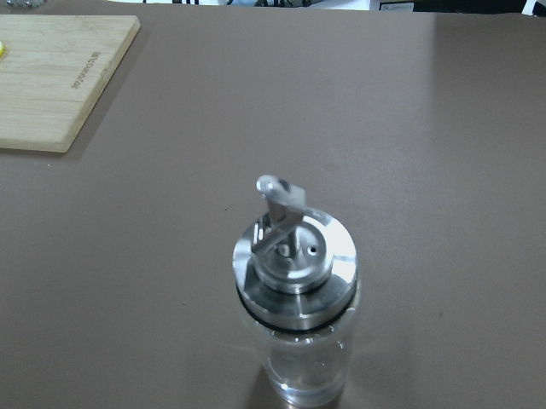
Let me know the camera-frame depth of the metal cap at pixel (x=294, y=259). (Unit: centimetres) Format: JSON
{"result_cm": 14.9}
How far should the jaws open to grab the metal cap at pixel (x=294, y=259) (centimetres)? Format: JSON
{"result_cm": 5.0}
